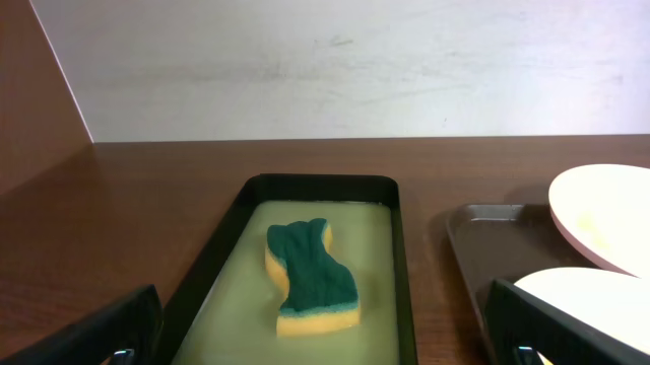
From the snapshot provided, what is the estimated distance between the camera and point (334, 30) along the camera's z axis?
1.722 feet

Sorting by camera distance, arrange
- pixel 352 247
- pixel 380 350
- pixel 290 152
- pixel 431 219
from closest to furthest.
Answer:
pixel 380 350, pixel 352 247, pixel 431 219, pixel 290 152

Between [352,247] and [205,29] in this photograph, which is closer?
[352,247]

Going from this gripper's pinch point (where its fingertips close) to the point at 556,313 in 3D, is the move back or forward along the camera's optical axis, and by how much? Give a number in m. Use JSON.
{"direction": "back", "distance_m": 0.023}

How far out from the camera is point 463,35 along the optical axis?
0.52 meters

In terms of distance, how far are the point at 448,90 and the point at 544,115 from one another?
0.583 ft

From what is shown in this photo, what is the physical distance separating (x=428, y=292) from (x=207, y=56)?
505 millimetres

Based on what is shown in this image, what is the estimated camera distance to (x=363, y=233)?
0.37 meters

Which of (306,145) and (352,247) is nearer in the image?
(352,247)

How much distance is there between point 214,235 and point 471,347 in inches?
9.81

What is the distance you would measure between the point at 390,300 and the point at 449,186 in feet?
0.74

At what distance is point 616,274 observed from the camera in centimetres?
28.1

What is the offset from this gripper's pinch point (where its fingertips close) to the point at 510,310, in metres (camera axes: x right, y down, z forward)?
(0.047, -0.002, -0.013)

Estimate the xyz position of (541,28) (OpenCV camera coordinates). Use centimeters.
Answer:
(33.2, -23.8, 50.2)

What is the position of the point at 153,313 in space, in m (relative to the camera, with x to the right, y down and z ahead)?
(-0.047, 0.036, 0.090)

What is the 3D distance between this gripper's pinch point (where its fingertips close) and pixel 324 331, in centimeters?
19.2

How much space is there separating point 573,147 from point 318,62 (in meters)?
0.45

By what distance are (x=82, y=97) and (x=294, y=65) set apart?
1.345 ft

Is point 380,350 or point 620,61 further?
point 620,61

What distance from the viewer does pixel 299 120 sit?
1.988ft

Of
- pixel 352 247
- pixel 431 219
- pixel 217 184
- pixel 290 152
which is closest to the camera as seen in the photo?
pixel 352 247

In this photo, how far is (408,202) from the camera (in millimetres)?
429

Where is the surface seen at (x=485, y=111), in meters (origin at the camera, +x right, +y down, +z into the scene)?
(0.279, -0.127, 0.572)

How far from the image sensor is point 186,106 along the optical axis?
0.61 meters

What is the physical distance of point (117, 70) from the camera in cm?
58.3

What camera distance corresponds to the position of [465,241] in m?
0.36

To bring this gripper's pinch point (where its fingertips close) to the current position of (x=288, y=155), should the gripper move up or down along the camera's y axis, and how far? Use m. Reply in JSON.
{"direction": "up", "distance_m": 0.082}
